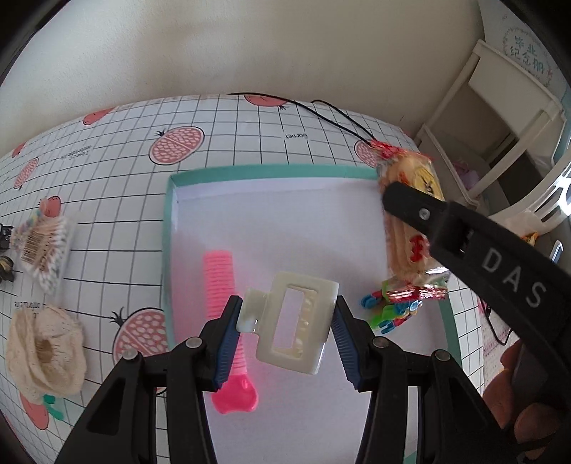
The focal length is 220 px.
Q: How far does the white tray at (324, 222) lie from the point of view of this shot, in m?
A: 0.199m
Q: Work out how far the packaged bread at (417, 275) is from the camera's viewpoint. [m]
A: 0.106m
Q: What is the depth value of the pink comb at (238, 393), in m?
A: 0.111m
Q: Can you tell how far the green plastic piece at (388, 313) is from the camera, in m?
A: 0.148m
